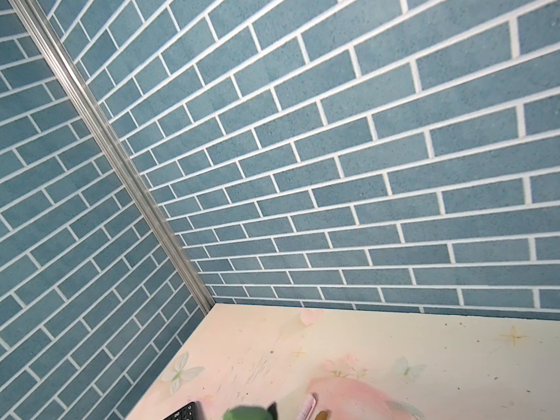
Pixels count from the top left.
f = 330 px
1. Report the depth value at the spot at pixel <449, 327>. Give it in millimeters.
543 mm
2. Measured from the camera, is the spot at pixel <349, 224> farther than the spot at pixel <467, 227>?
yes
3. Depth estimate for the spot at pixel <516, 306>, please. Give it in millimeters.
516 mm
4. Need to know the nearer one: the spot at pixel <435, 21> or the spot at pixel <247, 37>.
the spot at pixel <435, 21>
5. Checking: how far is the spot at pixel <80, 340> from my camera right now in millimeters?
637 mm
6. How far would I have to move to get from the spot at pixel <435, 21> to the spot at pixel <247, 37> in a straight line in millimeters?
242 mm
